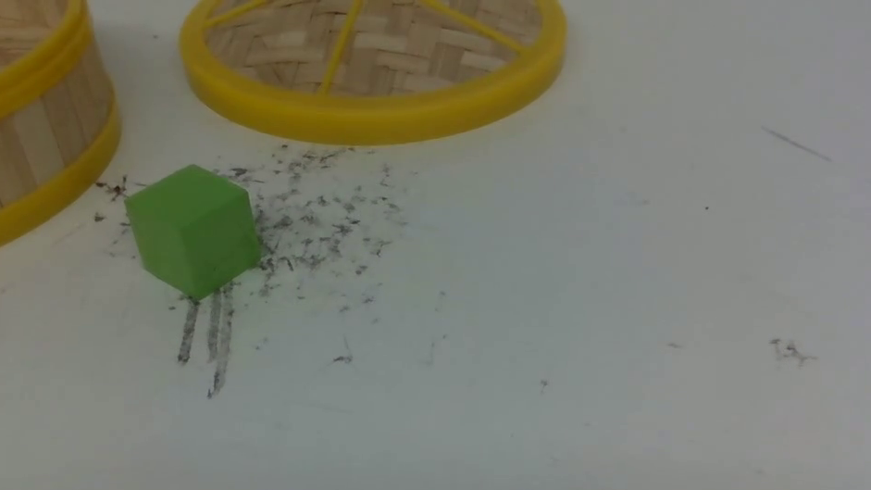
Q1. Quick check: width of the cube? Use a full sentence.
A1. A gripper closing on the cube needs an opening of about 5.1 centimetres.

